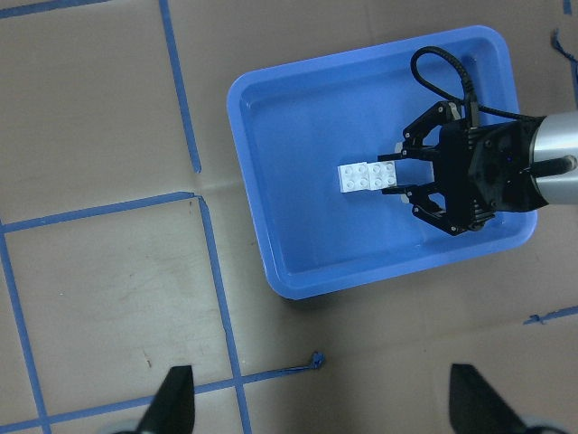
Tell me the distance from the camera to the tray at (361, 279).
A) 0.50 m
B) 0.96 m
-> A
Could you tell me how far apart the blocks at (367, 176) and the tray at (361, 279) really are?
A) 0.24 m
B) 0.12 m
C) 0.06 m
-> B
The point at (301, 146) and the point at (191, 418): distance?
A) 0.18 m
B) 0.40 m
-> B
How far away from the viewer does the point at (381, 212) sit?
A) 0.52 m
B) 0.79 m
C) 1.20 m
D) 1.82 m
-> A
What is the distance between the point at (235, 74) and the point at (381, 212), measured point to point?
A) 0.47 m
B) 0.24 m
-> B
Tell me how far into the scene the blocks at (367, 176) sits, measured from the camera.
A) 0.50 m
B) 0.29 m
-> A
